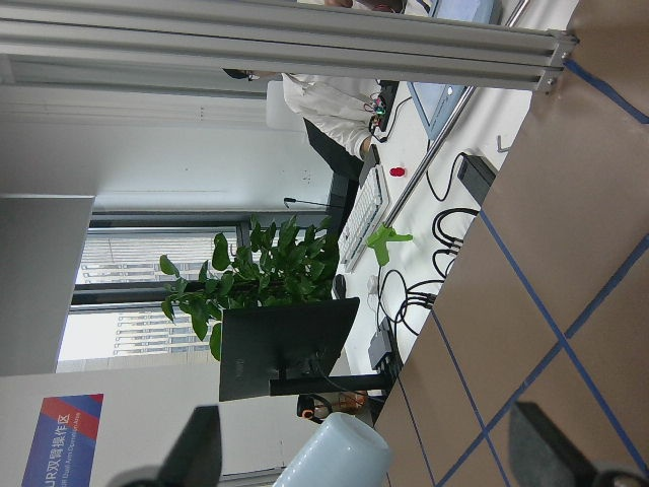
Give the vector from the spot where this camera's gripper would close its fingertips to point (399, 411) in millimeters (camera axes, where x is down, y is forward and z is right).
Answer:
(315, 886, 149)

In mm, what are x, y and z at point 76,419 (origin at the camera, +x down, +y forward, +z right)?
(908, 2424, -1290)

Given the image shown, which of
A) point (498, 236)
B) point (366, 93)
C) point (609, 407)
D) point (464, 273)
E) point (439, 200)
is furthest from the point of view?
point (366, 93)

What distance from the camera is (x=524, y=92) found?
0.73 m

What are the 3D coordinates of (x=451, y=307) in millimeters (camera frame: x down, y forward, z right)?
(110, 810, 215)

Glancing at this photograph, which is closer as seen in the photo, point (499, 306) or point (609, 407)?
point (609, 407)

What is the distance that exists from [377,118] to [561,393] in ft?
2.97

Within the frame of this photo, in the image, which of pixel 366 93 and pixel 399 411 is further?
pixel 366 93

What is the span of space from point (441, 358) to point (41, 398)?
244.2cm

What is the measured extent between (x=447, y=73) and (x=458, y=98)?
368 millimetres

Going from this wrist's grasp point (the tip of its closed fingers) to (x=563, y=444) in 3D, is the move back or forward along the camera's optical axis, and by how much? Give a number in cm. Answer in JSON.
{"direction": "back", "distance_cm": 4.3}

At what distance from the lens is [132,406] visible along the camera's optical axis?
2.52 meters

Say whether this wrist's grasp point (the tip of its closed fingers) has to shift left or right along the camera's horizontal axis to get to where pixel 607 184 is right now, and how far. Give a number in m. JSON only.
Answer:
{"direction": "right", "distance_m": 0.281}

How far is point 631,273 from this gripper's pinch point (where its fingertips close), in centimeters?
42.1

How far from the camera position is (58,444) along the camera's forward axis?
231.0cm

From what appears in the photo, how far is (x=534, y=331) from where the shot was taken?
60.6cm

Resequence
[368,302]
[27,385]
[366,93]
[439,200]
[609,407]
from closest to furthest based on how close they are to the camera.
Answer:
1. [609,407]
2. [439,200]
3. [368,302]
4. [366,93]
5. [27,385]

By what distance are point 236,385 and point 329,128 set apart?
38.04 inches

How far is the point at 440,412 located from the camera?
856 millimetres

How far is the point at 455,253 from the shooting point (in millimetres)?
868

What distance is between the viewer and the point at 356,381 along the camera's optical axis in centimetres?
123.2

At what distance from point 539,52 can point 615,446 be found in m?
0.43

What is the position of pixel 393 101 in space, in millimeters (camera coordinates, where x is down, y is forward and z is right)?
(-366, 1221, 174)

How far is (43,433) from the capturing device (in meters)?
2.34

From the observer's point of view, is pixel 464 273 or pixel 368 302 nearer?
pixel 464 273

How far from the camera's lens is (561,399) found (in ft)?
1.85

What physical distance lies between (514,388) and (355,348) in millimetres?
950
